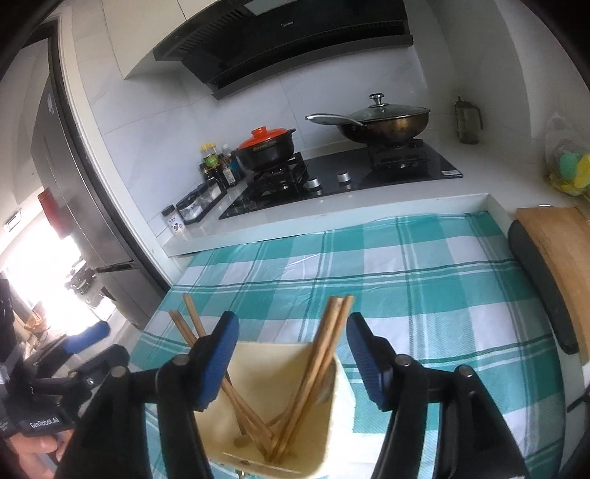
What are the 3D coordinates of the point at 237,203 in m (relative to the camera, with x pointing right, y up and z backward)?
(-0.187, 0.178, -0.761)

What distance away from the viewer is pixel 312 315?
36.8cm

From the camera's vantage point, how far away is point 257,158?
2.313ft

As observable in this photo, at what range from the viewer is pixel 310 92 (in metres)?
0.783

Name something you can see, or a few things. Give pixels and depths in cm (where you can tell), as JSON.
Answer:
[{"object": "holder", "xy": [280, 405], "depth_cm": 21.8}, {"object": "fridge", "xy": [74, 206]}, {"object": "wooden cutting board", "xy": [553, 265]}]

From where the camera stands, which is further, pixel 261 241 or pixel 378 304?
pixel 261 241

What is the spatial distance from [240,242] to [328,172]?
36.2cm

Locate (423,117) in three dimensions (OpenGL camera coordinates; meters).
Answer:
(0.370, 0.386, -0.470)

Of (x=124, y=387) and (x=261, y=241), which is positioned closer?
(x=124, y=387)

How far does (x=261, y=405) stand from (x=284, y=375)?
2.18 inches

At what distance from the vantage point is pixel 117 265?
34.90 inches

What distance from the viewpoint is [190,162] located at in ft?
2.986

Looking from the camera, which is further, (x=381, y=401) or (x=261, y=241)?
(x=261, y=241)

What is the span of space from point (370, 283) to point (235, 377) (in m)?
0.266

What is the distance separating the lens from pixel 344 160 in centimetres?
77.1

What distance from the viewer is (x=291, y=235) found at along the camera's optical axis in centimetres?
57.8

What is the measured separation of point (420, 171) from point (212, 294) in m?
0.627

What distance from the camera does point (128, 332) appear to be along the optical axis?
80.79 inches
